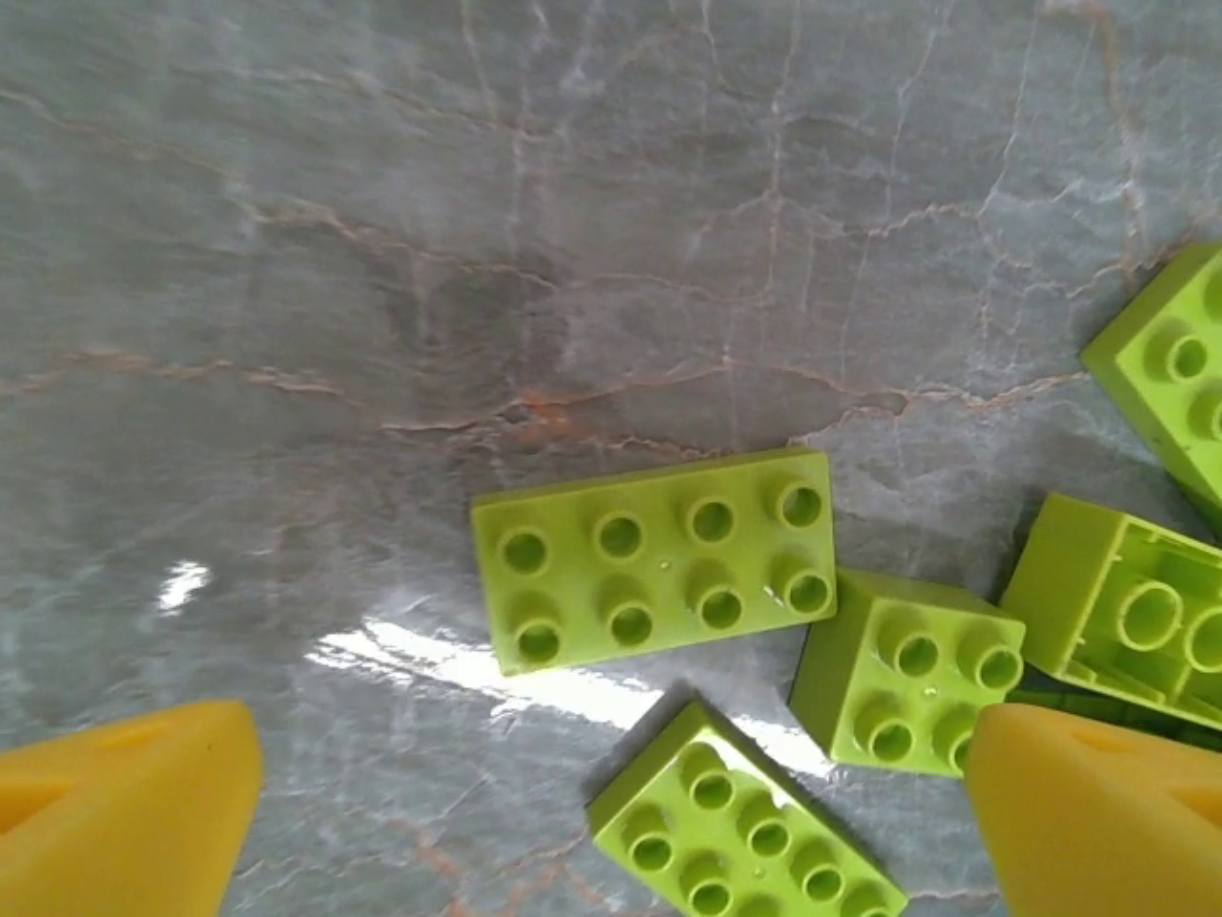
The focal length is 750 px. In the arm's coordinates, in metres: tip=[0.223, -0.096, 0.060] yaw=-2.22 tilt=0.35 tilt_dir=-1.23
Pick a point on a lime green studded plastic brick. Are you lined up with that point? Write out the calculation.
Lime green studded plastic brick: at (625, 564)
Going straight down, the gripper lands at: (570, 628)
Error right in the picture ≈ 0.011 m
Error up in the picture ≈ 0.011 m
Picture right, in the arm's axes = (cos(yaw), sin(yaw)) = (cos(-2.22), sin(-2.22)) = (-0.605, -0.797)
Picture up, in the arm's axes = (-sin(yaw), cos(yaw)) = (0.797, -0.605)
Move = error right × picture right + error up × picture up = 0.011 × (-0.605, -0.797) + 0.011 × (0.797, -0.605) = (0.002, -0.015) m
Goal = tip + move = (0.223, -0.096) + (0.002, -0.015) = (0.225, -0.111) m
Length of the move = √(0.002² + (-0.015)²) = 0.015 m
Lined up (within 0.02 m)? 0.015 < 0.02, so yes
